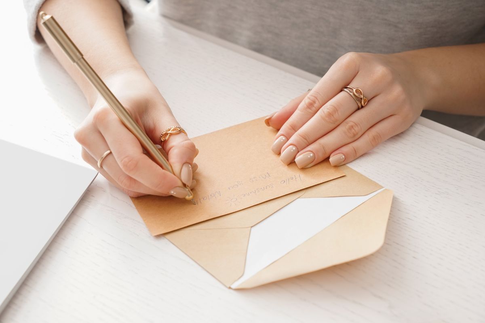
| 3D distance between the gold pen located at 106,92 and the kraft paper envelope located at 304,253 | 16.2 cm |
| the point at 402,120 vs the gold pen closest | the gold pen |
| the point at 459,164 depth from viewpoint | 36.9 cm |
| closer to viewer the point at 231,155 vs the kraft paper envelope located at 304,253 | the kraft paper envelope located at 304,253 |
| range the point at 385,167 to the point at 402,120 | 4.8 cm |
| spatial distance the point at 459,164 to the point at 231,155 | 18.0 cm |
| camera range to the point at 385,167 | 36.4 cm |
